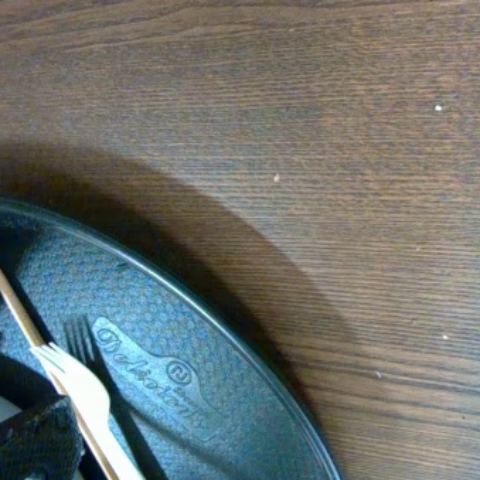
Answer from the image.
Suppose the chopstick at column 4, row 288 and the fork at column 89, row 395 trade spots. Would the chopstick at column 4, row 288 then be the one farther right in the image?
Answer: Yes
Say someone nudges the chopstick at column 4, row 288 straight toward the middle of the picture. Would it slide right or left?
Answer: Right
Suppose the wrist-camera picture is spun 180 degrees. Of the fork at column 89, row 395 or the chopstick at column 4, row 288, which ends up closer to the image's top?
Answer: The fork
